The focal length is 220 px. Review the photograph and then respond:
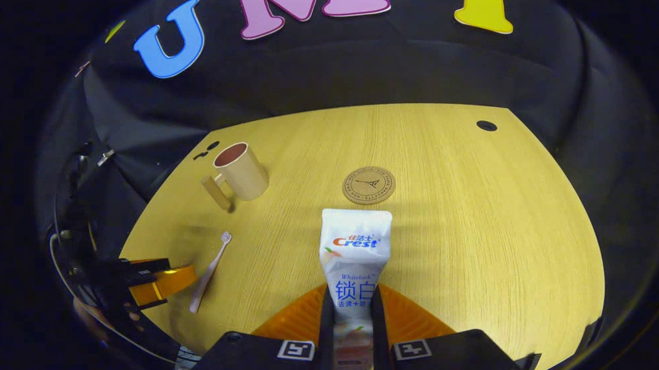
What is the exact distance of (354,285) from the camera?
4.43 inches

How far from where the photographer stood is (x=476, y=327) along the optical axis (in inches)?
5.82

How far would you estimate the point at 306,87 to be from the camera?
1.792 feet

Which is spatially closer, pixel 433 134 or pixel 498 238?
pixel 498 238

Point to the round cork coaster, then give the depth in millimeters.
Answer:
[369,185], 361 millimeters

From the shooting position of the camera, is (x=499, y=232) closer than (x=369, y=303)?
No

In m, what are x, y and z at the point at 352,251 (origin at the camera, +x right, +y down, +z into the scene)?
(0.013, 0.044, 0.118)

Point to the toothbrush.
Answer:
(210, 273)

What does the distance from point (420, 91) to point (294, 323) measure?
24.08 inches

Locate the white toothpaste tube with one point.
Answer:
(353, 262)

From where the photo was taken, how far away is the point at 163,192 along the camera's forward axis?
536mm

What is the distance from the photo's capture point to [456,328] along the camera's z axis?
0.16 metres

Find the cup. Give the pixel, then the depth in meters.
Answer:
(241,172), 0.354 meters

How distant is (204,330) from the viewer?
0.705ft

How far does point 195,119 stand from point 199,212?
50.2 centimetres

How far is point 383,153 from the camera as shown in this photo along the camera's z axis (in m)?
0.42

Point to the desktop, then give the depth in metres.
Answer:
[483,228], 0.240 metres

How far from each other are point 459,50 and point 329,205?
52.0 centimetres

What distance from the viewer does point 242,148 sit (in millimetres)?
382

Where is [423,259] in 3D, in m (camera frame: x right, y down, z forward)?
(0.120, 0.108, 0.240)

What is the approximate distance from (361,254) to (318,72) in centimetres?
53.9

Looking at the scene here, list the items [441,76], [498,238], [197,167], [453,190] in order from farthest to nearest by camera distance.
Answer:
[197,167]
[441,76]
[453,190]
[498,238]
